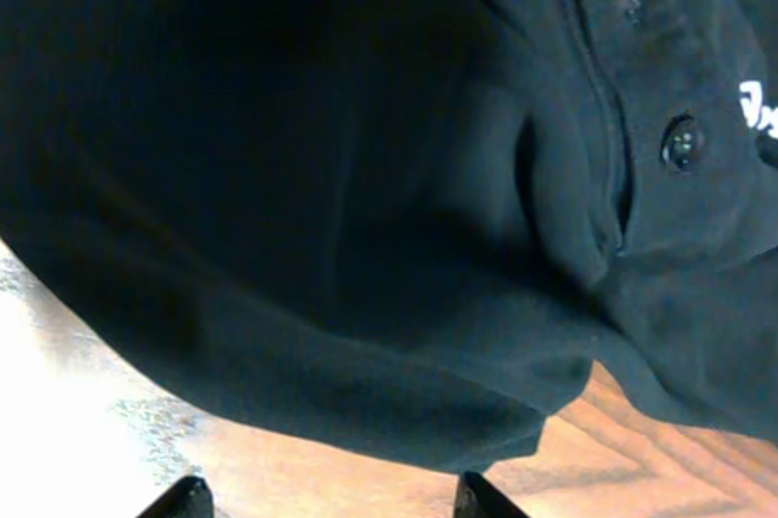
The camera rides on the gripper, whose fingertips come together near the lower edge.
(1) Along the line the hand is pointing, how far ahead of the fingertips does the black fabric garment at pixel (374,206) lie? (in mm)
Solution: About 63mm.
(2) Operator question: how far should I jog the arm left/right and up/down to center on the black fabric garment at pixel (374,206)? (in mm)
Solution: Roughly 14mm right and 34mm up.
